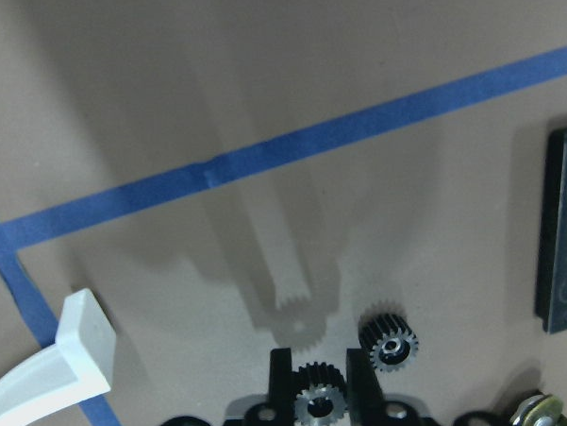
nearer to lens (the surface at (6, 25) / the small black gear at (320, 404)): surface at (6, 25)
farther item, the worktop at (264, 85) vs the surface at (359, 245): surface at (359, 245)
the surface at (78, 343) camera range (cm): 12.7
